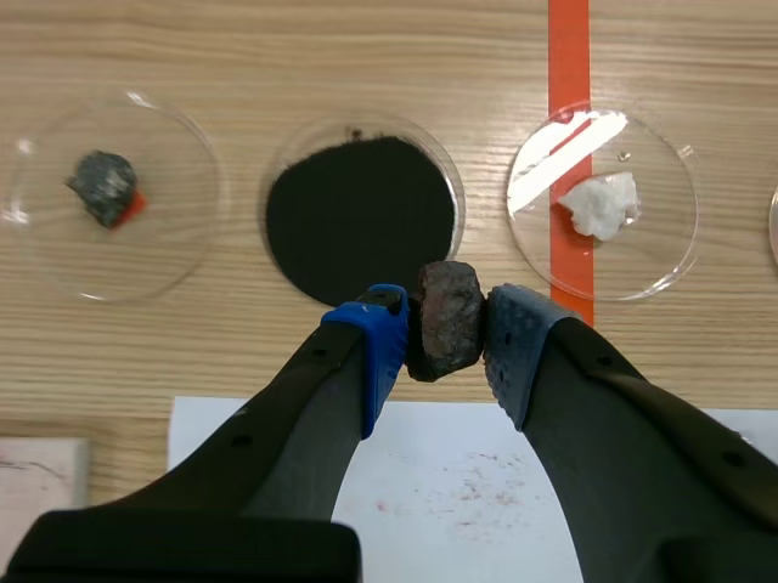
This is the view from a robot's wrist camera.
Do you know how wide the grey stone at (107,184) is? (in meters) 0.025 meters
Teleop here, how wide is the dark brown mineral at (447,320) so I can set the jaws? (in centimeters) 2.0 centimeters
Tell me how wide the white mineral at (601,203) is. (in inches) 1.3 inches
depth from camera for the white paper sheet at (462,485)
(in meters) 0.201 meters
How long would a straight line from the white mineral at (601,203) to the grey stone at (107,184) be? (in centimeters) 20.4 centimeters
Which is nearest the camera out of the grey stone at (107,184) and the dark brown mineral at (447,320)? The dark brown mineral
